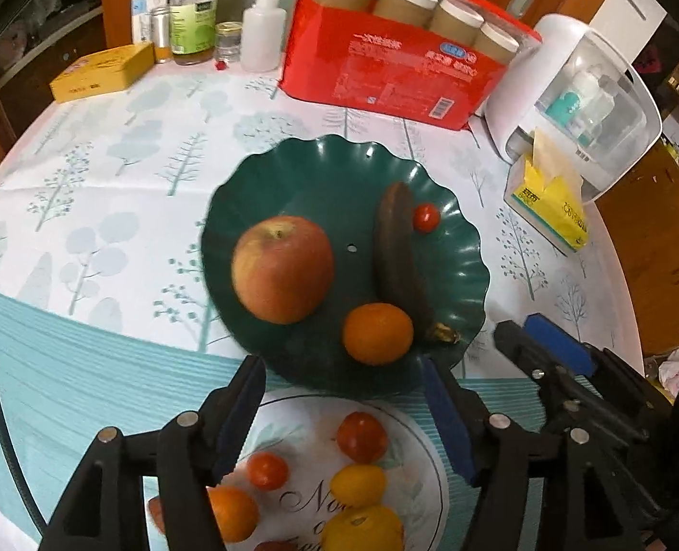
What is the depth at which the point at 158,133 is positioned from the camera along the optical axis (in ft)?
0.86

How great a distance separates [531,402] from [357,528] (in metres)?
0.21

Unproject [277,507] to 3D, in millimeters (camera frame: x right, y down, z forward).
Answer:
(-42, 155, 150)

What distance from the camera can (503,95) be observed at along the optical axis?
1.159ft

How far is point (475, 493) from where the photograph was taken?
0.18 metres

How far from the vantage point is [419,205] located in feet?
0.88

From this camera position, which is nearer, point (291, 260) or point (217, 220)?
point (291, 260)

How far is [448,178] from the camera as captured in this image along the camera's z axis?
33.2cm

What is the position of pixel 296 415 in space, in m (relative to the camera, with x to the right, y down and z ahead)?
(-0.030, 0.094, 0.183)

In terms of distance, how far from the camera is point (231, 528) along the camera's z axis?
0.372ft

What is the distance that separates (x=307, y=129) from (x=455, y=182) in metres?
0.19

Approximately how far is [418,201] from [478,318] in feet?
0.42

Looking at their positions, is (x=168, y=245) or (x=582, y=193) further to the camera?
(x=582, y=193)

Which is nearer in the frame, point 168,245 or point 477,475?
point 477,475

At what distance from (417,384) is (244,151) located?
268 mm

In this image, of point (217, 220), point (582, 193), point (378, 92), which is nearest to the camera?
point (217, 220)

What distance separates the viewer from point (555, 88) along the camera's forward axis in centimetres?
32.7

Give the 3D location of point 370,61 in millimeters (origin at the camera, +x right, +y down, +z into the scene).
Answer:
(35, -250, 276)

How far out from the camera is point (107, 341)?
0.548ft

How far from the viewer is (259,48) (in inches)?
12.73

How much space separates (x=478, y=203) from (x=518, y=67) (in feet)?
0.84

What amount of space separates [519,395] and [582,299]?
21.1 centimetres

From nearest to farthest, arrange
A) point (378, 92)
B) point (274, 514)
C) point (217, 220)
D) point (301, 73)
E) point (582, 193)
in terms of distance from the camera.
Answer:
point (274, 514)
point (217, 220)
point (301, 73)
point (378, 92)
point (582, 193)
